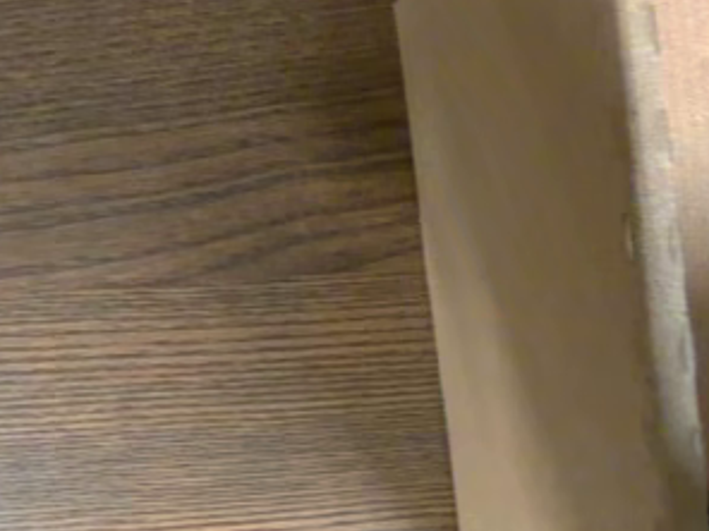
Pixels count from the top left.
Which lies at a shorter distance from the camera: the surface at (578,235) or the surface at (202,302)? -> the surface at (578,235)
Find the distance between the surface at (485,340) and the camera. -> 13.4cm
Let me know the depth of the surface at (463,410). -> 16.0cm
